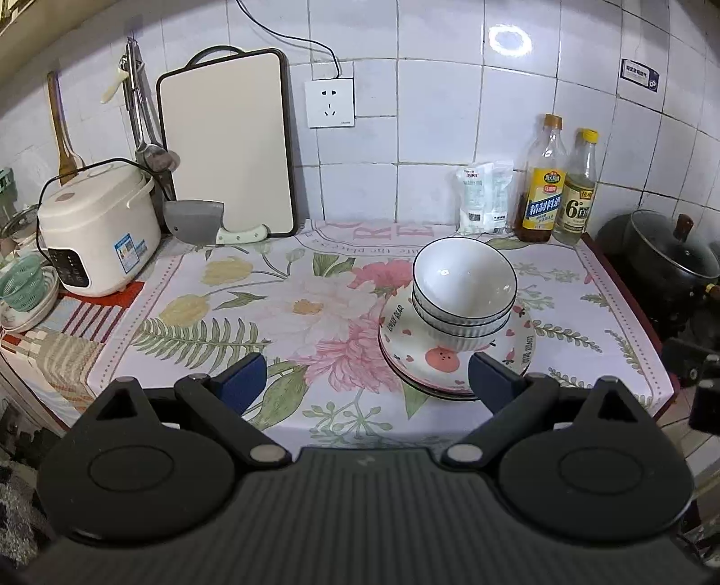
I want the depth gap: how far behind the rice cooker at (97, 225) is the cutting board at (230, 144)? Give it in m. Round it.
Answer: Approx. 0.12 meters.
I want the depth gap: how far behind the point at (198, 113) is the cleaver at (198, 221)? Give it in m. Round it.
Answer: Approx. 0.10 meters.
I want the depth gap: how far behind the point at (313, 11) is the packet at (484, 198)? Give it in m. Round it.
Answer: Approx. 0.17 meters.
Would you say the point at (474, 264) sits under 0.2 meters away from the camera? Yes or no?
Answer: No.
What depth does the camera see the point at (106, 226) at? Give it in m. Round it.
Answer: Approx. 0.47 meters.
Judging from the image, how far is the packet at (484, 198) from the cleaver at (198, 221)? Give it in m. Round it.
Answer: Approx. 0.58 meters.
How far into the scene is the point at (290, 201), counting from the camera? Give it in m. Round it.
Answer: Approx. 0.62 meters.
